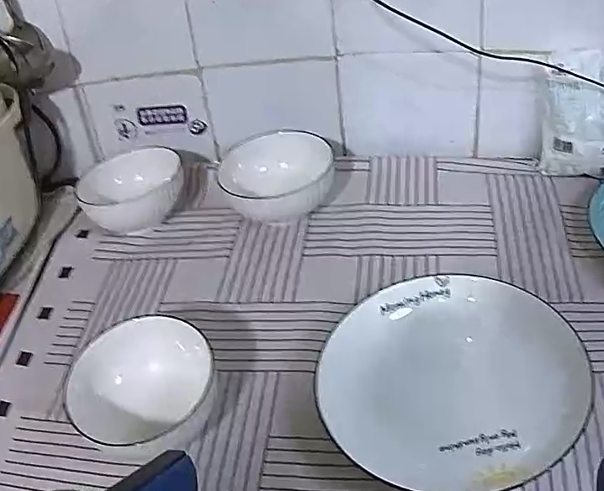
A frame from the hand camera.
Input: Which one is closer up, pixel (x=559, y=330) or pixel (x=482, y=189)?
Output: pixel (x=559, y=330)
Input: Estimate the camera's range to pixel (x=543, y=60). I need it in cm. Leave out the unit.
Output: 60.3
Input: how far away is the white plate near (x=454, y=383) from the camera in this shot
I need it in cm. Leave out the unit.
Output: 45.3
